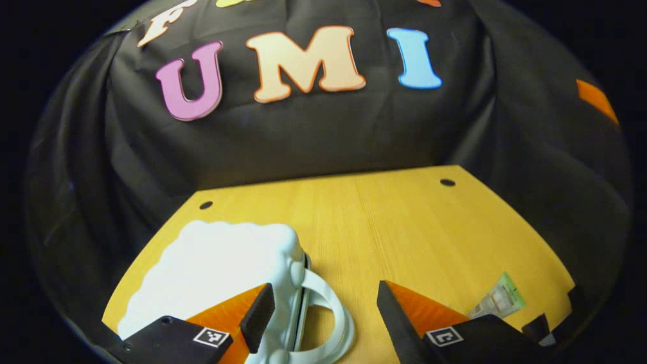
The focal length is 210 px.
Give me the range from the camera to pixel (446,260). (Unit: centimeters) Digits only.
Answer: 33.9
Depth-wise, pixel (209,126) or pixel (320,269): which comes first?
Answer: pixel (320,269)
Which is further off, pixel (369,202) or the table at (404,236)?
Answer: pixel (369,202)
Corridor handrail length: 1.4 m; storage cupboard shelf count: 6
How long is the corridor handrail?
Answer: The corridor handrail is 1.4 m long.
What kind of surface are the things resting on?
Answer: They are on a yellowish, wood-look tabletop.
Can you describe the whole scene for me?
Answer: A wide-angle view shows a gripper with black and orange fingers over a wood-look table. A pale, puffy-edged object with a looped handle lies on the left, and a small clear and green item is on the right. Behind the table hangs dark fabric with colourful letters on it.
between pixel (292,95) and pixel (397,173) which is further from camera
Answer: pixel (397,173)
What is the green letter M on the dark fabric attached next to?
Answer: The M is orange, not green; it's between U and I.
